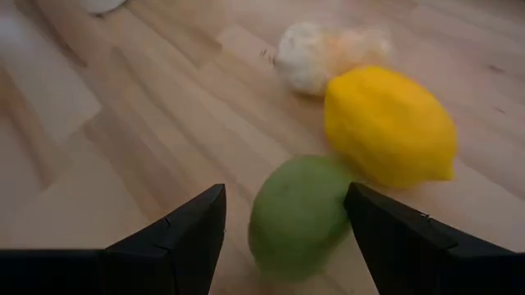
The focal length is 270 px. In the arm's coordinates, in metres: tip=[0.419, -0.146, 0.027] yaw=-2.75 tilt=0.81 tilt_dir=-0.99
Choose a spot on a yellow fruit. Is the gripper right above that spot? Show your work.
Yellow fruit: at (390, 123)
Going straight down, the gripper lands at: (292, 196)
Offset right in the picture: about 0.043 m
Offset up in the picture: about 0.028 m
Picture right, in the arm's axes = (cos(yaw), sin(yaw)) = (cos(-2.75), sin(-2.75)) = (-0.924, -0.382)
Picture up, in the arm's axes = (-sin(yaw), cos(yaw)) = (0.382, -0.924)
Move = offset right * picture right + offset up * picture up = 0.043 * (-0.924, -0.382) + 0.028 * (0.382, -0.924) = (-0.029, -0.042) m
Target = tip + move = (0.419, -0.146) + (-0.029, -0.042) = (0.390, -0.188) m
Length of the move = sqrt((-0.029)^2 + (-0.042)^2) = 0.051 m
Lined up (within 0.02 m)? 0.051 >= 0.02, so no
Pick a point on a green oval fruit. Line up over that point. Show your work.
Green oval fruit: at (299, 214)
Going straight down, the gripper lands at: (292, 196)
Offset right in the picture: about 0.002 m
Offset up in the picture: about -0.007 m
Picture right, in the arm's axes = (cos(yaw), sin(yaw)) = (cos(-2.75), sin(-2.75)) = (-0.924, -0.382)
Picture up, in the arm's axes = (-sin(yaw), cos(yaw)) = (0.382, -0.924)
Move = offset right * picture right + offset up * picture up = 0.002 * (-0.924, -0.382) + (-0.007) * (0.382, -0.924) = (-0.005, 0.006) m
Target = tip + move = (0.419, -0.146) + (-0.005, 0.006) = (0.414, -0.140) m
Length of the move = sqrt((-0.005)^2 + 0.006^2) = 0.008 m
Lined up before moving (within 0.02 m)? 0.008 < 0.02, so yes
